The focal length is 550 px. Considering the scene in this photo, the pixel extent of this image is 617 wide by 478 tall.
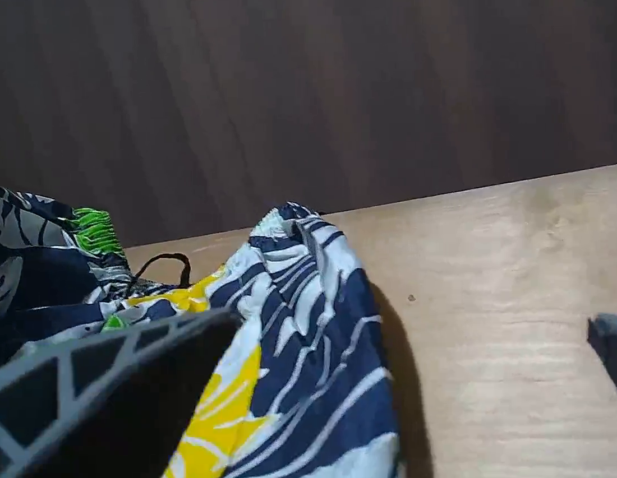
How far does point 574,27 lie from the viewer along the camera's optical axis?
0.814m

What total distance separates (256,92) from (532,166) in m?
0.616

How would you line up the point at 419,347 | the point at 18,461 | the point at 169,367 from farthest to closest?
the point at 419,347 > the point at 169,367 > the point at 18,461

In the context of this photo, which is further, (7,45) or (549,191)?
(7,45)

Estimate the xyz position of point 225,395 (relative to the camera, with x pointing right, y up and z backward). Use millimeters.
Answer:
(-43, -79, -289)

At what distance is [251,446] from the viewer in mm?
243

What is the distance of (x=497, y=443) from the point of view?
199 millimetres

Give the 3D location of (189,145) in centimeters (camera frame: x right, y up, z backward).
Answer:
(-29.7, 22.4, -136.6)

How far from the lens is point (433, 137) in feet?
3.409

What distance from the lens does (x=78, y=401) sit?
3.21 inches

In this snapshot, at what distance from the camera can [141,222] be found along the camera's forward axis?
157.1 centimetres

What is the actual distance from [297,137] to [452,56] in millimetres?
400

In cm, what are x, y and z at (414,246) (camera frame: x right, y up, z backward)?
(7.5, -0.8, -39.6)

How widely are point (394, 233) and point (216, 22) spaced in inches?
36.04

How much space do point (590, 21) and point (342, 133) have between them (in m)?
0.539

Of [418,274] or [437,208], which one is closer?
[418,274]

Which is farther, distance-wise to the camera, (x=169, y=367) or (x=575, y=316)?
(x=575, y=316)

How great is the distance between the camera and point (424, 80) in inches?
39.29

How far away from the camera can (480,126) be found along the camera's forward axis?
0.982 m

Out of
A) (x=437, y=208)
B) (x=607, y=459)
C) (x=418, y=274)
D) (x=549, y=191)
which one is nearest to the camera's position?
(x=607, y=459)

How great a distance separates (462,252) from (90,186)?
4.803ft

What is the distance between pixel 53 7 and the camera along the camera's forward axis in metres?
1.412

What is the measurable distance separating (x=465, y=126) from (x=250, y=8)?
519mm
